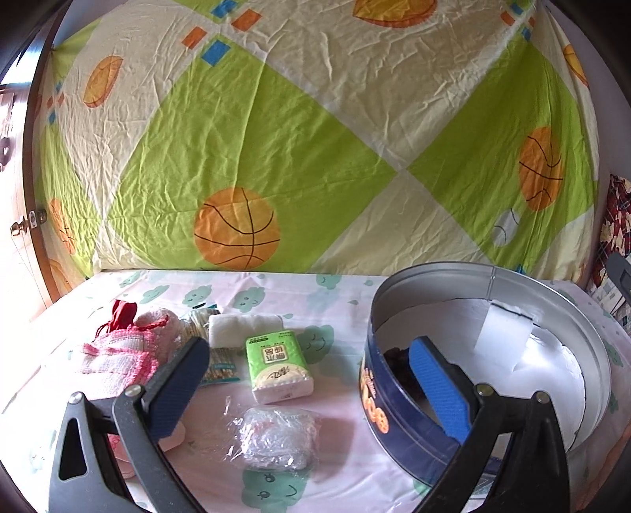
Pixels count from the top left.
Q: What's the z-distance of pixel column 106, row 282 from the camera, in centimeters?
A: It's roughly 41.0 centimeters from the lens.
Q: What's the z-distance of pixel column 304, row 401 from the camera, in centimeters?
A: It's roughly 18.3 centimeters from the lens.
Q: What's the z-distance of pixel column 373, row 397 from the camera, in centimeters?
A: It's roughly 14.9 centimeters from the lens.
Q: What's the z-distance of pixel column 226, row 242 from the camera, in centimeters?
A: It's roughly 37.0 centimeters from the lens.
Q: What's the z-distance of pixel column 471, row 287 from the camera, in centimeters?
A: It's roughly 27.4 centimeters from the lens.
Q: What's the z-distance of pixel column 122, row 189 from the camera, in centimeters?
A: It's roughly 33.4 centimeters from the lens.
